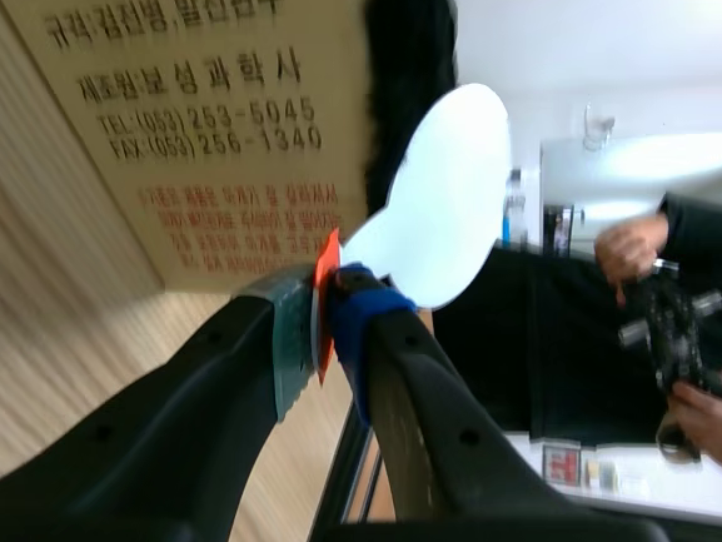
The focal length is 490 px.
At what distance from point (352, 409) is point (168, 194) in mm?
292

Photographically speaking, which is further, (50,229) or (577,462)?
(577,462)

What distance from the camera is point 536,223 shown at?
227.1 centimetres

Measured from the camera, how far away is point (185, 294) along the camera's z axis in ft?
0.662

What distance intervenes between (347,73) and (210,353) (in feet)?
0.235

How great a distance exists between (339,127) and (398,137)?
0.050ft

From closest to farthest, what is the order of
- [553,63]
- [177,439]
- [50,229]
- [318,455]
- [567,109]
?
[177,439] < [50,229] < [318,455] < [553,63] < [567,109]

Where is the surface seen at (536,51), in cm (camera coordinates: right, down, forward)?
(65.9, -82.5, 181.1)

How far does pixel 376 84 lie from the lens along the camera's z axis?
11.3cm

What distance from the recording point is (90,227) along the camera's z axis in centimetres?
15.8

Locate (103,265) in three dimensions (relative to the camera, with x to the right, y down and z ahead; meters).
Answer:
(-0.086, -0.002, 0.163)

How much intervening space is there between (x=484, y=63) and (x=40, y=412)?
2.070 metres

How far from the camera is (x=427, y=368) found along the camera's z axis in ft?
0.261

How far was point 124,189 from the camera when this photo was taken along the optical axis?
0.161 m

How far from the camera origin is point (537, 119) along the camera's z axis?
2201 mm

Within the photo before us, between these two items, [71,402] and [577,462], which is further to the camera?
[577,462]

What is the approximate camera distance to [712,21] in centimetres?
152.2

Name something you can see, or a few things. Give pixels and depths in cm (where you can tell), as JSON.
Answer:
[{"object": "black fur", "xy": [403, 86], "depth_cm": 11.3}, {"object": "white disc wand", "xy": [441, 199]}]
